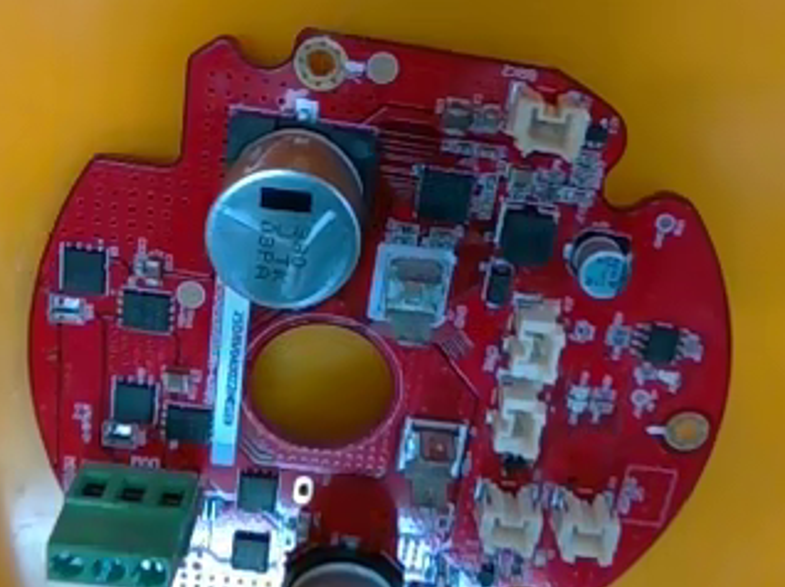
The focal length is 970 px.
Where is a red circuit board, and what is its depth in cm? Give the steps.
Pixel: (606, 410)
Edge pixels: (32, 306), (727, 371)
Size in the image = √((727 - 32)² + (371 - 306)²) = 698 px
Physical size ≈ 9.1 cm
Distance = focal length × physical size / size in the image = 970 × 9.1 / 698 = 12.6 cm
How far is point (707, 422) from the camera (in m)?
0.133
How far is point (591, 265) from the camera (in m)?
0.118
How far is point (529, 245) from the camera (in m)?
0.117
